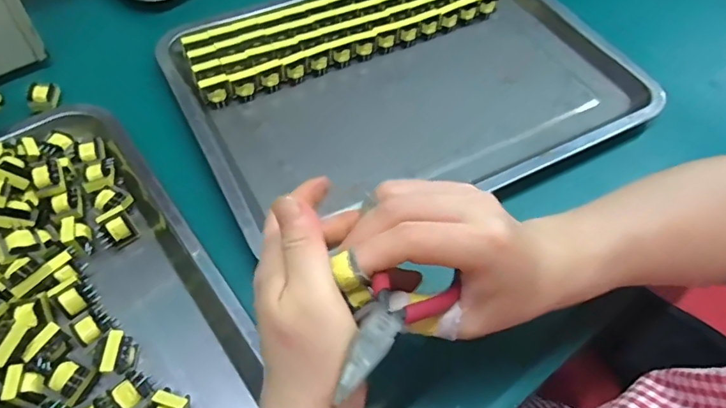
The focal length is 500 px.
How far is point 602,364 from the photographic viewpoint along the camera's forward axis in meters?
0.599

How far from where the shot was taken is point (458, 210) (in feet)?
0.788

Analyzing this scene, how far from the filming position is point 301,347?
0.203m

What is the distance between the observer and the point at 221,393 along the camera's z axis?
307 millimetres

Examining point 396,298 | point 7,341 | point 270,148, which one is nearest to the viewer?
point 396,298

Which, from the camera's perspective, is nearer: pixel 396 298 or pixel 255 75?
pixel 396 298

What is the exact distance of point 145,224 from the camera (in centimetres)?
36.2

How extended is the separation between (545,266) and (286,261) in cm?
12.5

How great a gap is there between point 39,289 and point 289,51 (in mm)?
279

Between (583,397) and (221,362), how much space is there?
487 mm

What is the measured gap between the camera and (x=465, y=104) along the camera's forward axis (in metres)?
0.475

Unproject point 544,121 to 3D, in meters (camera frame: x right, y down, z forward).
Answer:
(0.168, -0.077, 0.463)

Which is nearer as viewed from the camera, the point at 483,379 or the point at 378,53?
the point at 483,379

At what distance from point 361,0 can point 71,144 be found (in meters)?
0.305

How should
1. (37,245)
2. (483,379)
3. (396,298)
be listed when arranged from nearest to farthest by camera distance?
(396,298)
(37,245)
(483,379)

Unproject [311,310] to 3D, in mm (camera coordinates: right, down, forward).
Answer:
(-21, 43, 204)

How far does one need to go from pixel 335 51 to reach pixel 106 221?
0.811 feet

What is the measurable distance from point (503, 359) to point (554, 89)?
26.3cm

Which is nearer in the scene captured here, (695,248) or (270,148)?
(695,248)

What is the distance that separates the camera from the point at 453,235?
0.228m

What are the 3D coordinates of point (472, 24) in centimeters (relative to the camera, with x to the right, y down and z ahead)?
(11.5, -19.0, 52.3)

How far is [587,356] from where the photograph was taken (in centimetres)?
60.8

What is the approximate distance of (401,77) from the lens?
1.581 feet
